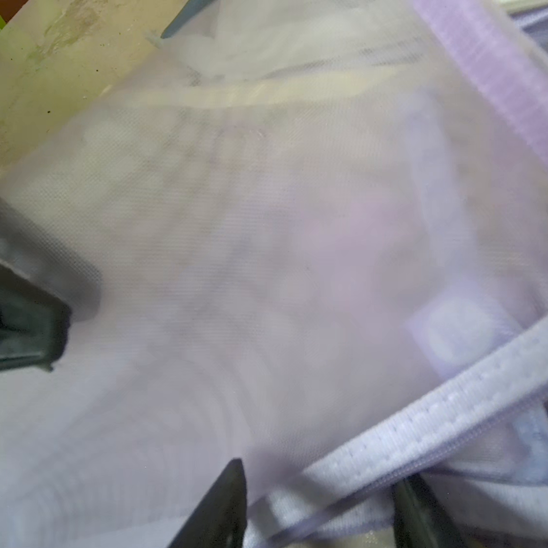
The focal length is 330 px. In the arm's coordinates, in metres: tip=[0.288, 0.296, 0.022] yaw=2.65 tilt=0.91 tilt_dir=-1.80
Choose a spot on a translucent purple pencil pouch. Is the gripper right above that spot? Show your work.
Translucent purple pencil pouch: at (369, 224)
Where the gripper would land: (319, 479)
Offset right in the picture ≈ 0.020 m
Offset up in the picture ≈ 0.072 m
Picture right, in the arm's axes = (cos(yaw), sin(yaw)) = (cos(2.65), sin(2.65)) = (-0.882, 0.472)
Picture up, in the arm's axes = (-sin(yaw), cos(yaw)) = (-0.472, -0.882)
Move = offset right × picture right + offset up × picture up = 0.020 × (-0.882, 0.472) + 0.072 × (-0.472, -0.882) = (-0.052, -0.054) m
Goal = tip + move = (0.288, 0.296) + (-0.052, -0.054) = (0.236, 0.242) m
Length of the move = √((-0.052)² + (-0.054)²) = 0.075 m
Lined up (within 0.02 m)? 0.075 ≥ 0.02, so no
